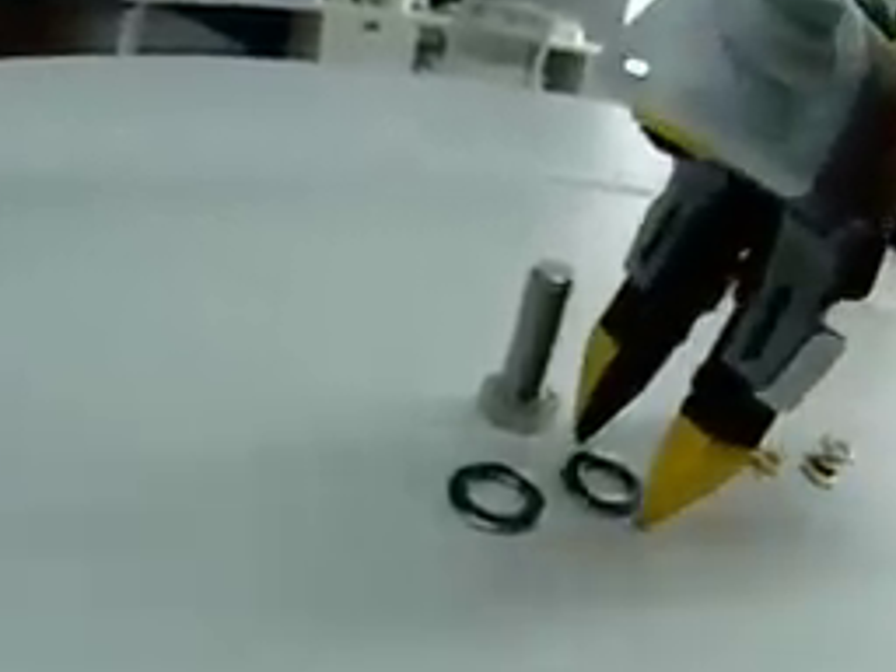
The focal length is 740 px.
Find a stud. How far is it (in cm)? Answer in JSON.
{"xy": [537, 344], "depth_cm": 28.5}
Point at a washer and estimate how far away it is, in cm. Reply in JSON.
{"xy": [603, 481], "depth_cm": 27.9}
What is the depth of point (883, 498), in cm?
29.1
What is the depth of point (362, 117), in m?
0.783
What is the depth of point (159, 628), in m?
0.196
